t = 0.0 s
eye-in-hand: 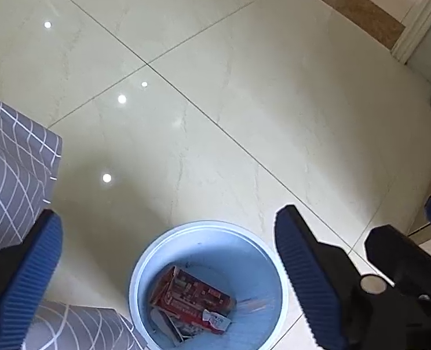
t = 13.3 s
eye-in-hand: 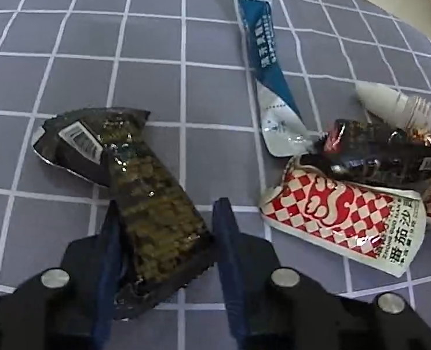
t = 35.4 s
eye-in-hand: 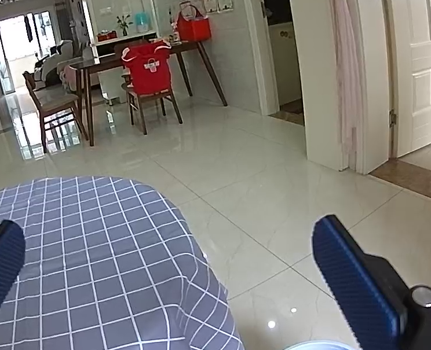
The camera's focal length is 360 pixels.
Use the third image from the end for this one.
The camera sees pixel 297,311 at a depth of 78 cm.
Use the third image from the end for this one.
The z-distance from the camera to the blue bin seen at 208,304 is 70 cm.
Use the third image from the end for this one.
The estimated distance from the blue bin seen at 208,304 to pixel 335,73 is 83 cm.
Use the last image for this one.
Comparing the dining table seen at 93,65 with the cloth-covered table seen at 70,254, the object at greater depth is the dining table.
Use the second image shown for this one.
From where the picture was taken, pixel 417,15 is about 164 cm away.
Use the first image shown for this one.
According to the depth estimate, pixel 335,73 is 111 cm from the camera.
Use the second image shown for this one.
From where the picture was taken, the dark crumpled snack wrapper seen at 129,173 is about 11 cm away.
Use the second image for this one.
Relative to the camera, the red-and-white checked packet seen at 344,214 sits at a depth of 14 cm.
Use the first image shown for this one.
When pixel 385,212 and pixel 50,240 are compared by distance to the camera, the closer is pixel 50,240.
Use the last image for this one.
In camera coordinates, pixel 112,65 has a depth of 293 cm.
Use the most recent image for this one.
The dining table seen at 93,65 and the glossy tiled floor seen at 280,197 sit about 207 cm from each other.
